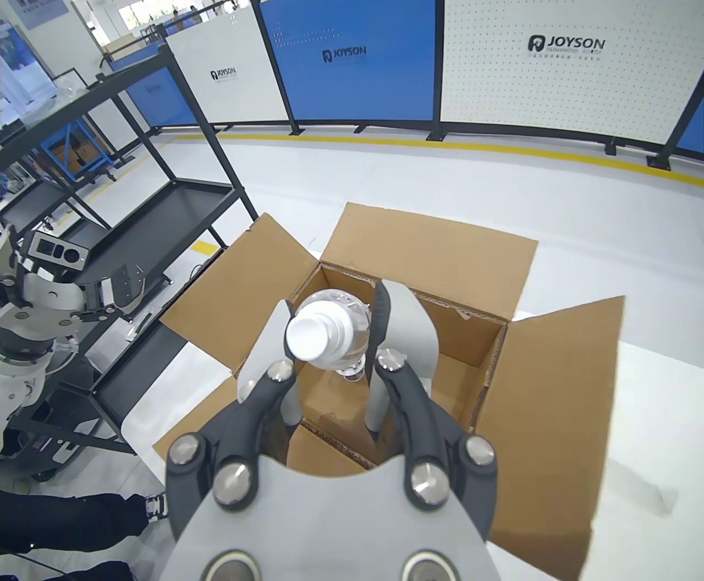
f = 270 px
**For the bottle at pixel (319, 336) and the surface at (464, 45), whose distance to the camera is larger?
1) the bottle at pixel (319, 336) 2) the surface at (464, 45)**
2

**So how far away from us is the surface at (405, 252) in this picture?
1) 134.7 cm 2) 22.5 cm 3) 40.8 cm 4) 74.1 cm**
3

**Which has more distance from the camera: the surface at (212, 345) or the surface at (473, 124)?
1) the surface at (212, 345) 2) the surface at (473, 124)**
2

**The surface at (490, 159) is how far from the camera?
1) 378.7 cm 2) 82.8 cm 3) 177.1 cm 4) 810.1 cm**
3

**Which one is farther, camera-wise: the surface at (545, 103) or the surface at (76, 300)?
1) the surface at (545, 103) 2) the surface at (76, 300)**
1

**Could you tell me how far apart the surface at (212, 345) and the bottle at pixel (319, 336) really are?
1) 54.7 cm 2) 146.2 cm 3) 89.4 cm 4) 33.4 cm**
4

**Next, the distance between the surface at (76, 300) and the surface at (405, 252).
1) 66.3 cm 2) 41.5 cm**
2

